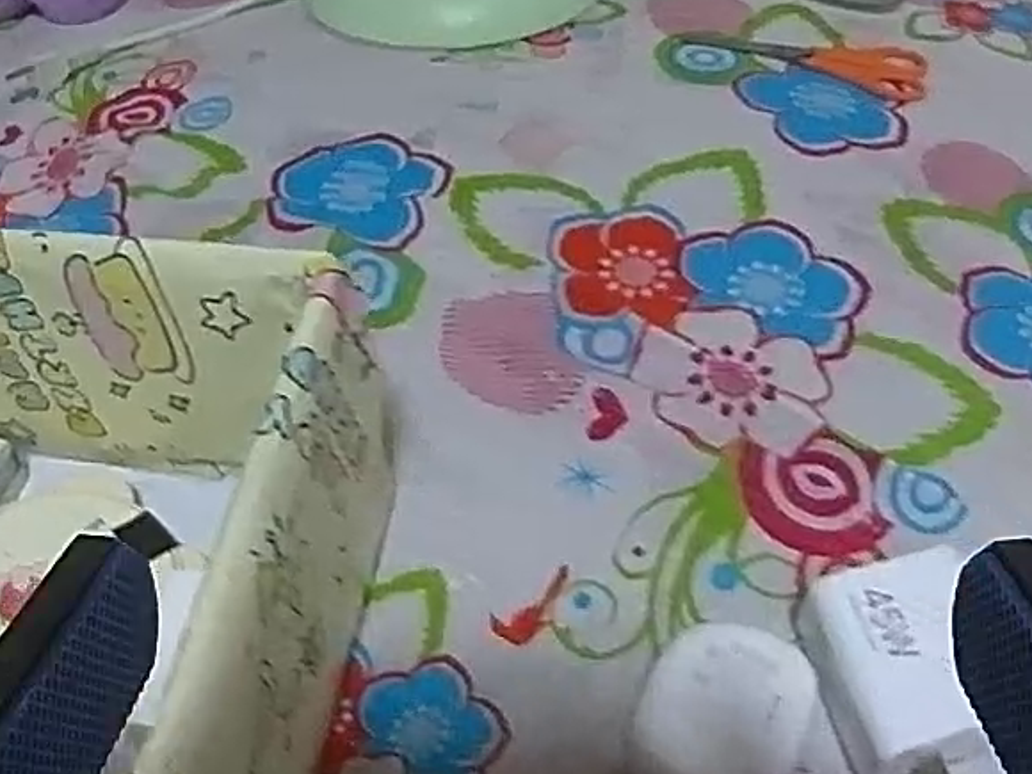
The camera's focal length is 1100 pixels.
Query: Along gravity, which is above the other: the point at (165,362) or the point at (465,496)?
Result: The point at (165,362)
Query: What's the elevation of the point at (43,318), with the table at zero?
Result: 0.072 meters
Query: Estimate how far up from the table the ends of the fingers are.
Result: 0.159 meters
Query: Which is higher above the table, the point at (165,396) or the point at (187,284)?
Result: The point at (187,284)
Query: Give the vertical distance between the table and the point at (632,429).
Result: 0.000 meters
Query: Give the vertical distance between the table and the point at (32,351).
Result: 0.060 meters
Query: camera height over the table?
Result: 0.270 meters
